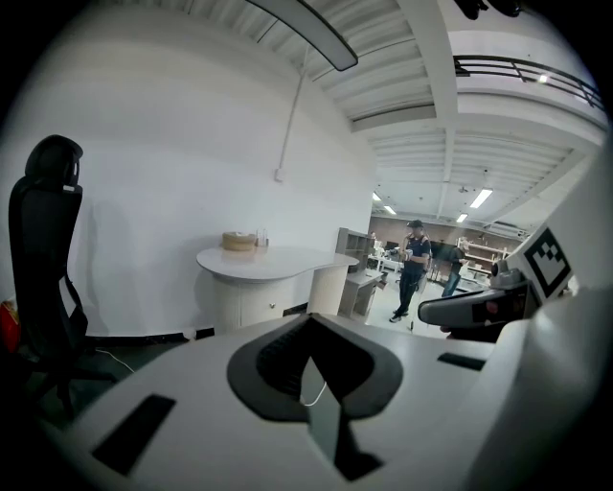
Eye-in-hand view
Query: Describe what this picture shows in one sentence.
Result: A wide-angle view of a white-walled workspace shows a black office chair on the left, a white curved table with a round tan container on it, robot parts in the foreground, and a person in dark clothes standing in the background.
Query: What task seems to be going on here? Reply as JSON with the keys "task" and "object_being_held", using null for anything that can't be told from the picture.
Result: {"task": null, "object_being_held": null}
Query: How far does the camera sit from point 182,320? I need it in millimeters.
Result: 723
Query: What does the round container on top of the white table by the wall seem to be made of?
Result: Woven wicker or straw
